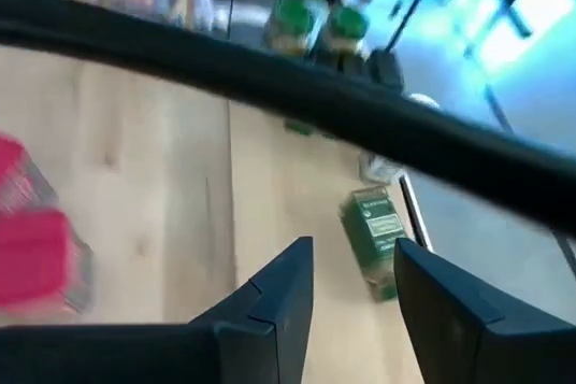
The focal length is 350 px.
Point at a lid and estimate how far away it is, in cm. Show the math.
Location: (24, 251)
Edge pixels: (24, 212), (24, 302)
Span in pixels = 302 - 212 = 90 px
Physical span ≈ 6.4 cm
Depth = focal length · physical span / span in pixels = 350 · 6.4 / 90 = 24.9 cm
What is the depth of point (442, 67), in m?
2.251
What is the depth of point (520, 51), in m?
2.548
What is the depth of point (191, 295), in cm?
33.2
